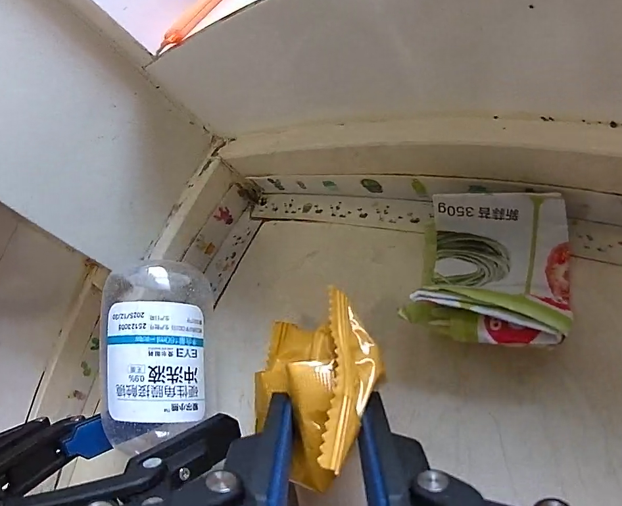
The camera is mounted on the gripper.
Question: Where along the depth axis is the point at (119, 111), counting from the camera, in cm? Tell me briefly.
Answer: Looks like 19.8 centimeters.

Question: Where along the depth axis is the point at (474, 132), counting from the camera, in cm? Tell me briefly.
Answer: Looks like 14.1 centimeters.

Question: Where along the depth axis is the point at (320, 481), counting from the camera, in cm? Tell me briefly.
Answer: Looks like 10.0 centimeters.

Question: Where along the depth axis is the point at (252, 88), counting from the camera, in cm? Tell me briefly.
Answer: Looks like 18.5 centimeters.

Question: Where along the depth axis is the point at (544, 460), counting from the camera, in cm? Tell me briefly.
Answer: Looks like 10.2 centimeters.

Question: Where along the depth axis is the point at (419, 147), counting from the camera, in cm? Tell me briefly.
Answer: Looks like 15.9 centimeters.

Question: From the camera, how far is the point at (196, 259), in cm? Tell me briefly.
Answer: Roughly 23.5 centimeters.

